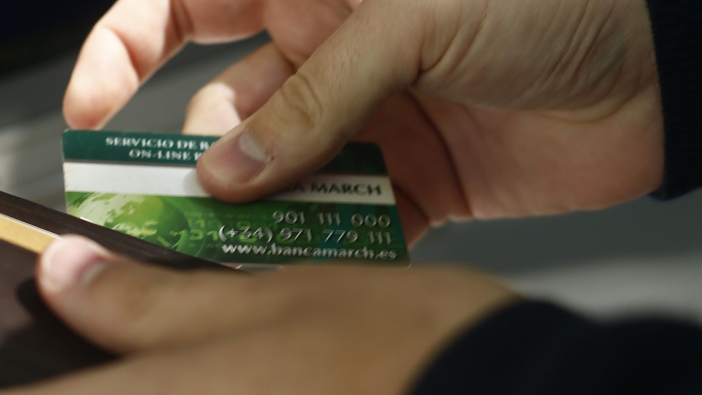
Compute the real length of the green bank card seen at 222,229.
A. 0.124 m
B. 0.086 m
B.

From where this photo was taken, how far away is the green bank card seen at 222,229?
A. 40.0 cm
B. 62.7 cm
A.

